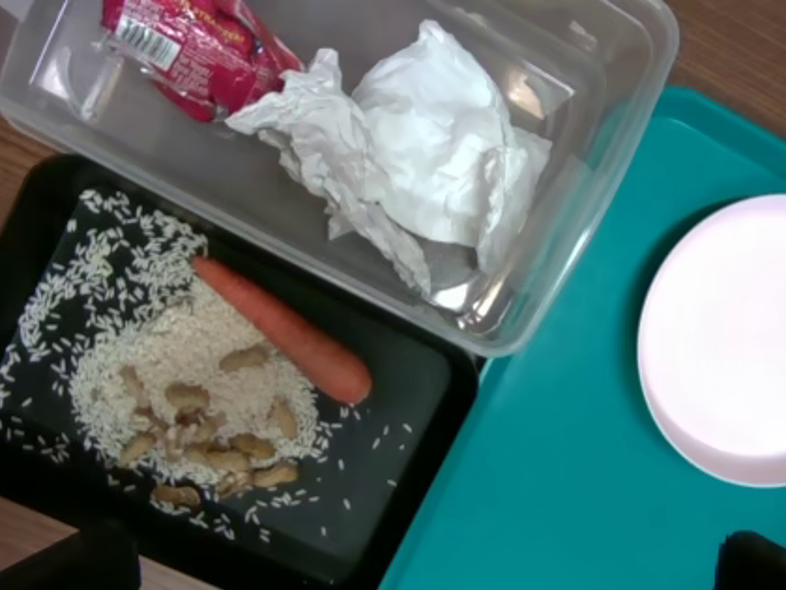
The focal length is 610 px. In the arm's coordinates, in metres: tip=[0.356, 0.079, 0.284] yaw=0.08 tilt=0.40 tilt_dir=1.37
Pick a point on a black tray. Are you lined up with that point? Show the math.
Black tray: pixel (307, 577)
Spot straight below the gripper: (373, 360)
Error right in the picture ≈ -0.041 m
Error up in the picture ≈ -0.140 m
Picture right, in the arm's axes = (cos(yaw), sin(yaw)) = (cos(0.08), sin(0.08)) = (0.997, 0.080)
Picture up, in the arm's axes = (-sin(yaw), cos(yaw)) = (-0.080, 0.997)
Move = error right × picture right + error up × picture up = -0.041 × (0.997, 0.080) + (-0.140) × (-0.080, 0.997) = (-0.030, -0.143) m
New position = tip + move = (0.356, 0.079) + (-0.030, -0.143) = (0.326, -0.064) m
Length of the move = √((-0.030)² + (-0.143)²) = 0.146 m
Lined up (within 0.02 m)? 0.146 ≥ 0.02, so no
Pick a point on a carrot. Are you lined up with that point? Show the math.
Carrot: pixel (328, 364)
Spot straight below the gripper: (373, 360)
Error right in the picture ≈ -0.026 m
Error up in the picture ≈ 0.000 m
Picture right, in the arm's axes = (cos(yaw), sin(yaw)) = (cos(0.08), sin(0.08)) = (0.997, 0.080)
Picture up, in the arm's axes = (-sin(yaw), cos(yaw)) = (-0.080, 0.997)
Move = error right × picture right + error up × picture up = -0.026 × (0.997, 0.080) + 0.000 × (-0.080, 0.997) = (-0.026, -0.002) m
New position = tip + move = (0.356, 0.079) + (-0.026, -0.002) = (0.330, 0.077) m
Length of the move = √((-0.026)² + (-0.002)²) = 0.026 m
Lined up (within 0.02 m)? 0.026 ≥ 0.02, so no
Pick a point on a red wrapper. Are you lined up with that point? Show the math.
Red wrapper: pixel (212, 55)
Spot straight below the gripper: (373, 360)
Error right in the picture ≈ -0.090 m
Error up in the picture ≈ 0.174 m
Picture right, in the arm's axes = (cos(yaw), sin(yaw)) = (cos(0.08), sin(0.08)) = (0.997, 0.080)
Picture up, in the arm's axes = (-sin(yaw), cos(yaw)) = (-0.080, 0.997)
Move = error right × picture right + error up × picture up = -0.090 × (0.997, 0.080) + 0.174 × (-0.080, 0.997) = (-0.104, 0.166) m
New position = tip + move = (0.356, 0.079) + (-0.104, 0.166) = (0.252, 0.245) m
Length of the move = √((-0.104)² + 0.166²) = 0.196 m
Lined up (within 0.02 m)? 0.196 ≥ 0.02, so no
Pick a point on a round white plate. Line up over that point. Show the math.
Round white plate: pixel (777, 321)
Spot straight below the gripper: (373, 360)
Error right in the picture ≈ 0.267 m
Error up in the picture ≈ 0.026 m
Picture right, in the arm's axes = (cos(yaw), sin(yaw)) = (cos(0.08), sin(0.08)) = (0.997, 0.080)
Picture up, in the arm's axes = (-sin(yaw), cos(yaw)) = (-0.080, 0.997)
Move = error right × picture right + error up × picture up = 0.267 × (0.997, 0.080) + 0.026 × (-0.080, 0.997) = (0.264, 0.047) m
New position = tip + move = (0.356, 0.079) + (0.264, 0.047) = (0.620, 0.126) m
Length of the move = √(0.264² + 0.047²) = 0.268 m
Lined up already (within 0.02 m)? 0.268 ≥ 0.02, so no
